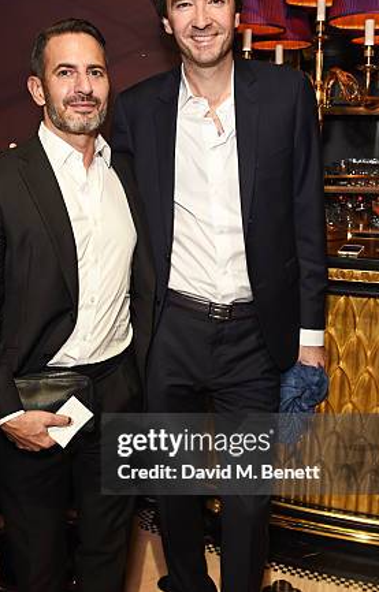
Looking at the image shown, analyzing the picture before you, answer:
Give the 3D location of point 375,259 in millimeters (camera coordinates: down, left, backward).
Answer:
(-128, -646, -2508)

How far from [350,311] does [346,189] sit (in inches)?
103

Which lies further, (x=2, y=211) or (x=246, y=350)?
(x=246, y=350)

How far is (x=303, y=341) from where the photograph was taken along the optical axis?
204cm

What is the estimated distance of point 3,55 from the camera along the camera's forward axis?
6529 mm

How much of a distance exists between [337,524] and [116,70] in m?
4.72

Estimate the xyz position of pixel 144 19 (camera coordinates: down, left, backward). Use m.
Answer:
(-2.37, 0.39, -6.22)

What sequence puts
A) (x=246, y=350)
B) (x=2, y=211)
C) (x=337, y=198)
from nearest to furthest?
(x=2, y=211), (x=246, y=350), (x=337, y=198)

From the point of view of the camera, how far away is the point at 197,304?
6.50ft

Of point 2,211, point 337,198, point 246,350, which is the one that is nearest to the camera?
point 2,211

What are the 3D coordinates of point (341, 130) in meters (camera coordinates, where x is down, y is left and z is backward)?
(-1.54, -1.42, -6.77)

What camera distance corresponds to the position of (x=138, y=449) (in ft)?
6.81

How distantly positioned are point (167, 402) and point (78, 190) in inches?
25.9

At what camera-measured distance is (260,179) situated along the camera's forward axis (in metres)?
1.89

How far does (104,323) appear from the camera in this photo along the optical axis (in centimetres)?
184

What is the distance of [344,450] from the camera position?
2.72 m

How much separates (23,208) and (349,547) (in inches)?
72.0

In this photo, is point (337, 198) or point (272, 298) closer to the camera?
point (272, 298)

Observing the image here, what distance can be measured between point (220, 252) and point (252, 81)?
1.52 feet

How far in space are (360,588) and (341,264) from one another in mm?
1163

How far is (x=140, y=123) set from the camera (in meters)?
2.04

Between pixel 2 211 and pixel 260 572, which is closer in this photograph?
pixel 2 211

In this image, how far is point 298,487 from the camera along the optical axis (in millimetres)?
2785
